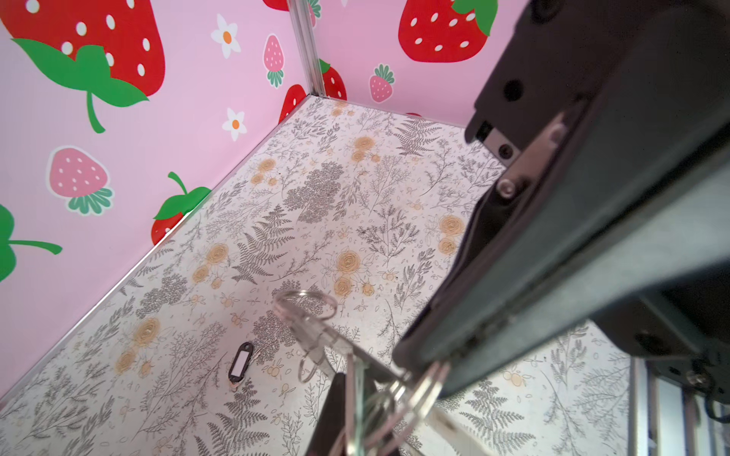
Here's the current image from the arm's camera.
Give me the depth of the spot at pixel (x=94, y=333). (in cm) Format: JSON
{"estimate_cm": 40.5}
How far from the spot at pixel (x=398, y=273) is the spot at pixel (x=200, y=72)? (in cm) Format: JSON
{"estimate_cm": 50.2}
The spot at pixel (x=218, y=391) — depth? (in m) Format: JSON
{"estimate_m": 0.339}
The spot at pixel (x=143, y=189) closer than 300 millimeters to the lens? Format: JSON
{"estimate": false}
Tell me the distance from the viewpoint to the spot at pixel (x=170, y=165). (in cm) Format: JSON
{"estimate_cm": 48.7}
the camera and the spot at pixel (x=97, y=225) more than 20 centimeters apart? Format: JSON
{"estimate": true}
